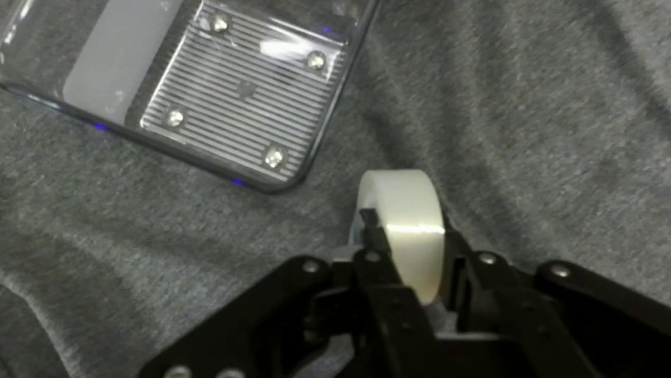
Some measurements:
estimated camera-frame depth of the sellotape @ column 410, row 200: 16.9 cm
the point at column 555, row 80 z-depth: 20.8 cm
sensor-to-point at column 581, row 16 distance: 21.4 cm
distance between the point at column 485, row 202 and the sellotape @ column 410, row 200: 4.8 cm
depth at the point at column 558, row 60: 21.0 cm
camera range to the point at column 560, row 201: 19.9 cm
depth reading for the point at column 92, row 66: 19.5 cm
